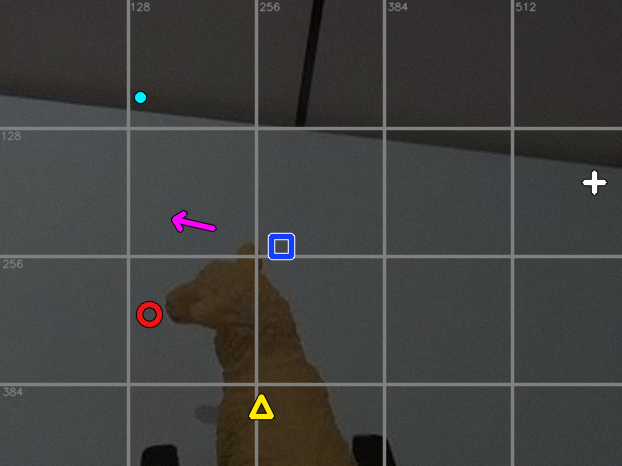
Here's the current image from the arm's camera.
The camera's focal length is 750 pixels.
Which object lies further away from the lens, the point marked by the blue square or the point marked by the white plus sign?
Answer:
the point marked by the white plus sign
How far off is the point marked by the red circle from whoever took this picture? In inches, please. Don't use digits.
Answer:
nine inches
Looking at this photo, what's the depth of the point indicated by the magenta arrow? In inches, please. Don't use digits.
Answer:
eleven inches
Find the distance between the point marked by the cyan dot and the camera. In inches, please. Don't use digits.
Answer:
thirteen inches
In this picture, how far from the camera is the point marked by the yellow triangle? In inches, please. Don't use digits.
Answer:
six inches
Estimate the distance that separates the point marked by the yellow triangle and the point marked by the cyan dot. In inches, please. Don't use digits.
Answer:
eight inches
